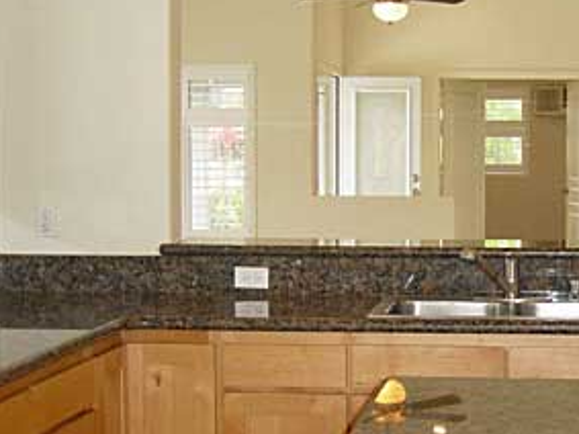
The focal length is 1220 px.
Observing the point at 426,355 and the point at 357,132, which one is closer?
the point at 426,355

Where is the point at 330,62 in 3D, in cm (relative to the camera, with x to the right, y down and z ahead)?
(33, -126, 996)

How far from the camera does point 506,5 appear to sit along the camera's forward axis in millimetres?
10046

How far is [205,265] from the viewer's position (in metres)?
4.24

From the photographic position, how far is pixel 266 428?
12.0 ft

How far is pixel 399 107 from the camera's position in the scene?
1042 centimetres

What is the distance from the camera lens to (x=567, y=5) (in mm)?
9899

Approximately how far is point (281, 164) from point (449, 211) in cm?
281

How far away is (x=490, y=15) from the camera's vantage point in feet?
33.0

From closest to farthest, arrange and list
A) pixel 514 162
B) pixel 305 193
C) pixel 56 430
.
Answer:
1. pixel 56 430
2. pixel 305 193
3. pixel 514 162

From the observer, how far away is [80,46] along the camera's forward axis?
4248 millimetres

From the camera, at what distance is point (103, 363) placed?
3517 millimetres

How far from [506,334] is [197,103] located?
637cm

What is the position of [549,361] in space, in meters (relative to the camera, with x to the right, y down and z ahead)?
(0.75, 0.42, 3.48)

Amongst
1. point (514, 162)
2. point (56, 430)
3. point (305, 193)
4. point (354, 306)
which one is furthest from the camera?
point (514, 162)

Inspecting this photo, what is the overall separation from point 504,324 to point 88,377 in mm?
1173

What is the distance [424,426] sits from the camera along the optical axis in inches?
85.7

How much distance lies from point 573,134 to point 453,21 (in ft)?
4.80

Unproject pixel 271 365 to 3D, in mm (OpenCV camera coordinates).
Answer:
(-52, 436, 3626)

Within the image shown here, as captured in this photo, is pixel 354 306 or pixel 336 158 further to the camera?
pixel 336 158

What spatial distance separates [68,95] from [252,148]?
5.15 metres

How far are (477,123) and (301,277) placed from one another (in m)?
7.40

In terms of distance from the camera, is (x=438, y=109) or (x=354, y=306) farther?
(x=438, y=109)
